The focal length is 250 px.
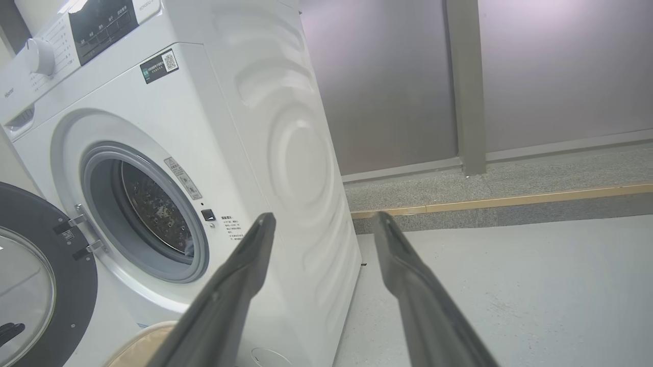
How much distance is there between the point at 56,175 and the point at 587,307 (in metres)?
1.238

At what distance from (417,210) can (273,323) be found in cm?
69.5

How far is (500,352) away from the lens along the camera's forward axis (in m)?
0.517

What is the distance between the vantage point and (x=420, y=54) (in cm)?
108.4

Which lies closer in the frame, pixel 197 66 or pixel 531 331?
pixel 197 66

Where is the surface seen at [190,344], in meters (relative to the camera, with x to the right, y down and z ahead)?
(-0.033, 0.040, 0.061)

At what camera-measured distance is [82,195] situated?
54.1cm

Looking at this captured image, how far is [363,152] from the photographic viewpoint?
1.324m

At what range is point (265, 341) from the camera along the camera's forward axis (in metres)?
0.522

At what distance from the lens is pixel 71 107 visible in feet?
1.349

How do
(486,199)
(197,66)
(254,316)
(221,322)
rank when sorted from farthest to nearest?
(486,199)
(254,316)
(197,66)
(221,322)

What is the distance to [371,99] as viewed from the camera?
3.971 feet

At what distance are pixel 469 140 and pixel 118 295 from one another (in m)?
1.319

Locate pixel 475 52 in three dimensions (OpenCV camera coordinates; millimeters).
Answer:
(567, -493, 917)

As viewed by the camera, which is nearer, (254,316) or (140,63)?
(140,63)

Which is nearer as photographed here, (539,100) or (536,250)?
(536,250)

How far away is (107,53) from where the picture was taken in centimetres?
34.1

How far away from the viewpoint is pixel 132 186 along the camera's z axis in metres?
0.605

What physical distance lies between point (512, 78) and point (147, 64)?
3.974ft

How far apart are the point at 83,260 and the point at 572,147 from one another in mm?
1654

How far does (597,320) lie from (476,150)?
2.273ft

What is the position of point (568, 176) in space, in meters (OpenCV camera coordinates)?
(0.876, -0.027, 0.865)

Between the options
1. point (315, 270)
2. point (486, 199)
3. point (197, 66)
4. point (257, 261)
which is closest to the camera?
point (257, 261)
